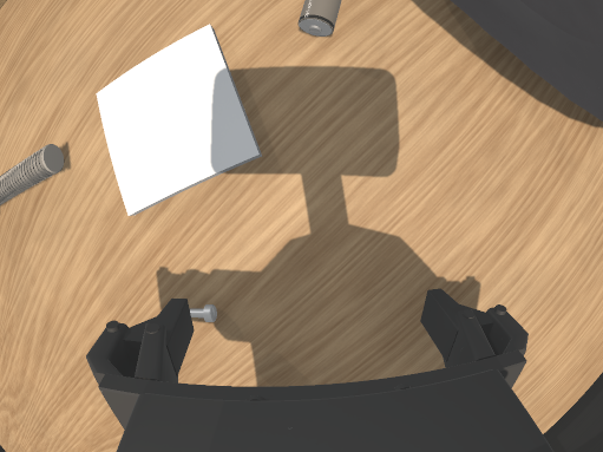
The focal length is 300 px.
**the camera and the spot at (318,338) less than 260mm apart? (Y/N)**
Y

**What's the spatial distance between the bolt located at (207,313) and the tile located at (175,122)?**
Roughly 80mm

**Looking at this photo, what's the depth of the tile located at (175,122)?**
Roughly 112mm

**How much distance separates the camera from the bolt located at (207,313)?**
Roughly 117mm

**From the camera's point of view, is the spot at (178,240) more than 90mm away? (Y/N)**
Y

**From where this photo was taken, how far away is the spot at (64,300)?**
Roughly 133mm

**What is the distance between the camera and the spot at (182,224)?**
Roughly 121mm

**Checking: how far is the spot at (517,136) from my camera right now?**
Roughly 105mm

